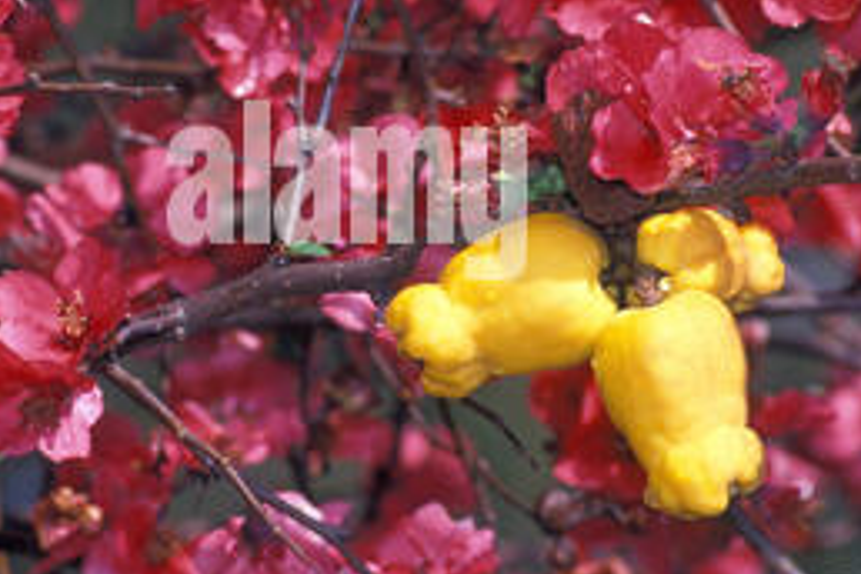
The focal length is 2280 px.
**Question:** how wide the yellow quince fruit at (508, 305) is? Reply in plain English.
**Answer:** About 2.6 cm across.

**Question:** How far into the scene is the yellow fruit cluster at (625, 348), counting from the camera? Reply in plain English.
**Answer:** Depth: 42.4 cm.

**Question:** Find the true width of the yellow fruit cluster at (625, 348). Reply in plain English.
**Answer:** About 6.7 cm across.

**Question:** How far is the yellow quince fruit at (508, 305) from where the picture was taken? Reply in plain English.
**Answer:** It's about 42.6 cm away.

